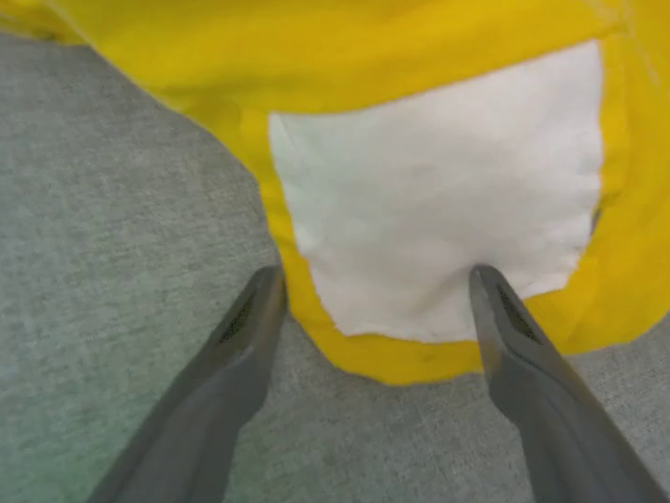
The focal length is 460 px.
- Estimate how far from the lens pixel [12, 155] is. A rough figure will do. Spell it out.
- one hundred three millimetres
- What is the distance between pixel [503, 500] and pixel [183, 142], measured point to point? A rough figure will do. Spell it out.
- one hundred nine millimetres
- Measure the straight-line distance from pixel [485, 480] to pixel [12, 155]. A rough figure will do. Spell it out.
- one hundred twenty-four millimetres
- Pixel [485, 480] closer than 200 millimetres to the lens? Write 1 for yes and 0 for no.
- 1
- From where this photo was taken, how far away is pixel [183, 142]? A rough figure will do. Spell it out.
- one hundred ten millimetres
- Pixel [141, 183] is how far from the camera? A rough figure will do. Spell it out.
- one hundred six millimetres
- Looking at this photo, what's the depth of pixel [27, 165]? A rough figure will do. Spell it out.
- one hundred three millimetres
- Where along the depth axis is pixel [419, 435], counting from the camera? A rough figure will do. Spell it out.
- one hundred two millimetres
